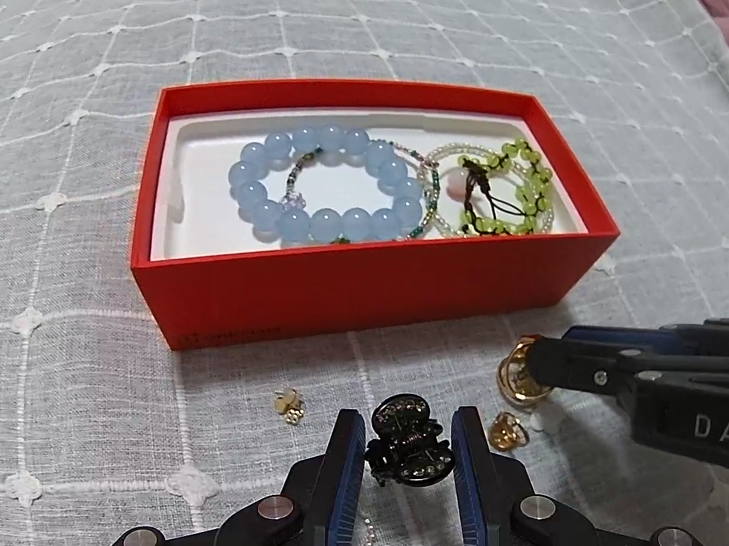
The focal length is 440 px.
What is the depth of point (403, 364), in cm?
17.2
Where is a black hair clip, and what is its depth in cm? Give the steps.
Position in the image: (407, 444)
Endpoints: (389, 397), (420, 487)
Size in the image = sqrt((420 - 389)^2 + (487 - 397)^2) = 95 px
True size: about 2.6 cm
Distance = focal length * true size / size in the image = 440 * 2.6 / 95 = 12.0 cm
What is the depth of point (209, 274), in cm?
12.2
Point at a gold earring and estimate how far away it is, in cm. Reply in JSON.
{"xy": [290, 401], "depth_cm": 15.0}
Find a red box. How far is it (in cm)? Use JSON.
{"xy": [365, 291], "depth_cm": 15.3}
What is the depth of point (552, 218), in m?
0.182
